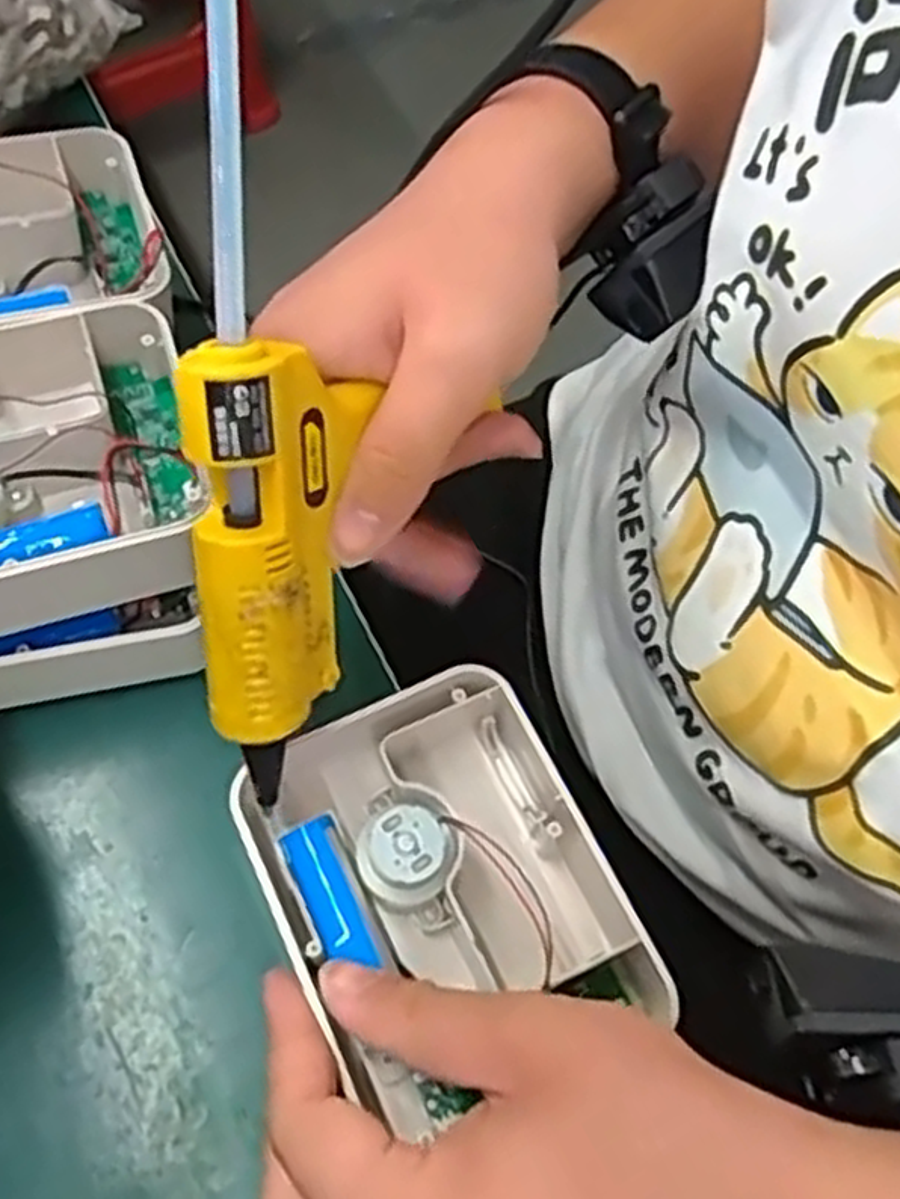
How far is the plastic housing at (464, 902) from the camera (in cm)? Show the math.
Edge pixels: (290, 740), (470, 1109)
Physical span ~ 12.9 cm
Span in the image = sqrt((470 - 290)**2 + (1109 - 740)**2) = 411 px
Focal length ~ 1070 px
Depth = focal length * physical span / span in the image = 1070 * 12.9 / 411 = 33.6 cm
